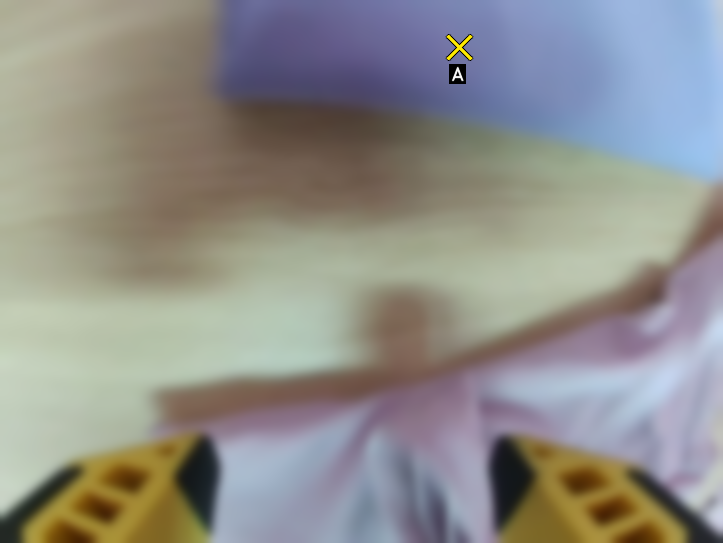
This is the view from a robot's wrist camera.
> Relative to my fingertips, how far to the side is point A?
Maybe 2.9 cm to the right.
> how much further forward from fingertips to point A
Approx. 5.5 cm.
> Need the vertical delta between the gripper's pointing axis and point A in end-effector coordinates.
9.2 cm up in the tool frame.
